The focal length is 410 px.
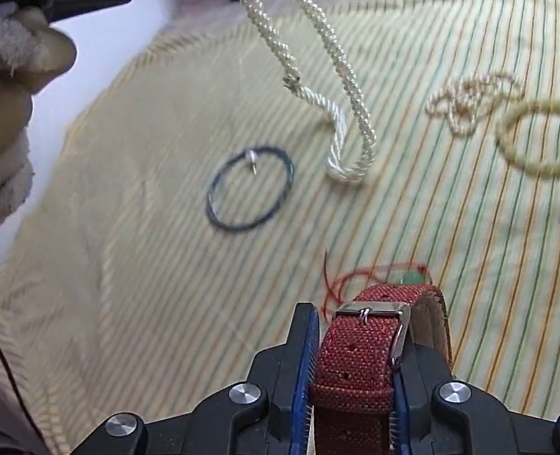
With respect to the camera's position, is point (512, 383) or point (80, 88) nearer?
point (512, 383)

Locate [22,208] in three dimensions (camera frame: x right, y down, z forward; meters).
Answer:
(-0.354, -0.021, 0.478)

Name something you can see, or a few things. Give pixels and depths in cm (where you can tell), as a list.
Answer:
- dark thin bangle (251, 188)
- red woven watch strap (358, 380): 8.2 cm
- bed (535, 222): 17.4 cm
- beaded pearl rope necklace (351, 114)
- pale yellow beaded bracelet (547, 135)

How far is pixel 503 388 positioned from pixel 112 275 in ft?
0.946

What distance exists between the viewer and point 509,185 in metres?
0.190

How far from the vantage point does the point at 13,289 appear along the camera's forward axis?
15.70 inches

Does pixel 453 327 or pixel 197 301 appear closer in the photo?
pixel 453 327

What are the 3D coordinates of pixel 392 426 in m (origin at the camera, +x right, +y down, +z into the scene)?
(0.021, 0.041, 0.074)

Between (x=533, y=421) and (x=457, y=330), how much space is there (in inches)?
4.33

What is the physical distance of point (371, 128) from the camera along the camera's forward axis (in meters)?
0.255

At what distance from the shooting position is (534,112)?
0.671ft

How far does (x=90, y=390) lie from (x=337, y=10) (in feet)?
1.315

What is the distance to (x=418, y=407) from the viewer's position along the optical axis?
2.83 inches

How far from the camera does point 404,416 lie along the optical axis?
2.78 inches

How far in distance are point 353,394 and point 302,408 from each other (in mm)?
12

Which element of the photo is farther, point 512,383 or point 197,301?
point 197,301

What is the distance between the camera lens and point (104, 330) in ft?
0.945

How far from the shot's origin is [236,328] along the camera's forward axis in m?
0.233
